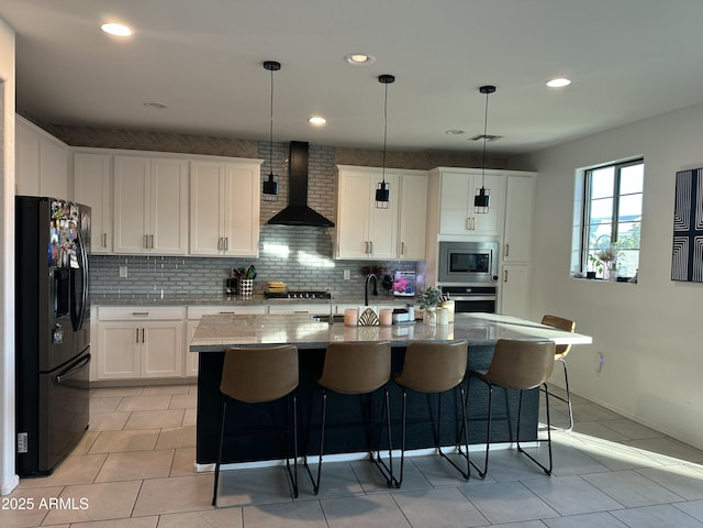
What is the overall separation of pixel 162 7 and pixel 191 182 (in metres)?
2.91

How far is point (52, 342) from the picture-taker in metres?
3.09

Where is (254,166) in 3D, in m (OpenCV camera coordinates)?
(-1.10, -1.10, 5.45)

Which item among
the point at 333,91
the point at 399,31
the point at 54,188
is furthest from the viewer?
the point at 54,188

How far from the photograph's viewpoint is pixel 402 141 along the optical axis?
5555mm

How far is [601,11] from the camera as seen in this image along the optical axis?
2439 millimetres

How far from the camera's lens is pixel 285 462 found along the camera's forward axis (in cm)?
337

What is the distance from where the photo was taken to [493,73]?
11.0 feet

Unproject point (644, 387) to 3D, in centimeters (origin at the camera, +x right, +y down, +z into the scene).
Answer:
(263, 111, 434)

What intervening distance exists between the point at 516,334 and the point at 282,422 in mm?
1778

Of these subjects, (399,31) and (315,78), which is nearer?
(399,31)

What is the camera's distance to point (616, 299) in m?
4.64

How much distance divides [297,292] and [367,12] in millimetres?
3801

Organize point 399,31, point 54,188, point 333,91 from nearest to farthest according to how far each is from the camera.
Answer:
point 399,31 < point 333,91 < point 54,188

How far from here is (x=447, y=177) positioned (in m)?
5.66

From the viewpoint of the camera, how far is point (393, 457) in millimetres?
3537

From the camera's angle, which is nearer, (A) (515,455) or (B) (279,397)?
(B) (279,397)

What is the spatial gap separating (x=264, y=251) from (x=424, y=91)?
288 centimetres

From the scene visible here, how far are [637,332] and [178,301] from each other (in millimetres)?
4486

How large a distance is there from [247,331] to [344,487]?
1184 mm

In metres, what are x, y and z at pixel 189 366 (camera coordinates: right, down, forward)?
(-1.71, 1.09, 5.11)

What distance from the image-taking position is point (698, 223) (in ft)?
12.6

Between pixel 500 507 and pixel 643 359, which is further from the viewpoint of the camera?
pixel 643 359
